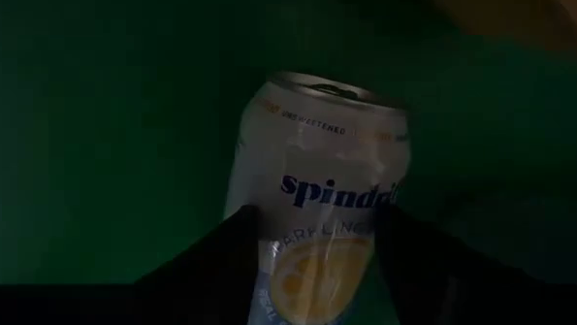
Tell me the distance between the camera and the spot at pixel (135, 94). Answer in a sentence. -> It's 140 mm away.
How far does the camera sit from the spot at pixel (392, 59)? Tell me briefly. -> Depth: 151 mm.
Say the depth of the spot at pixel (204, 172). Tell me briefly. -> Around 159 mm.
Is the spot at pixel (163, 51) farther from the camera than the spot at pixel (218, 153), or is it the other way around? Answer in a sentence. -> The spot at pixel (218, 153) lies farther out.
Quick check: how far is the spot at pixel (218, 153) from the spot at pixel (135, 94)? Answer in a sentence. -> I get 46 mm.
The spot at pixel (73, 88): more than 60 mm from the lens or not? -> Yes
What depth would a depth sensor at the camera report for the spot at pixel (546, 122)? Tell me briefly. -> Somewhere near 175 mm.
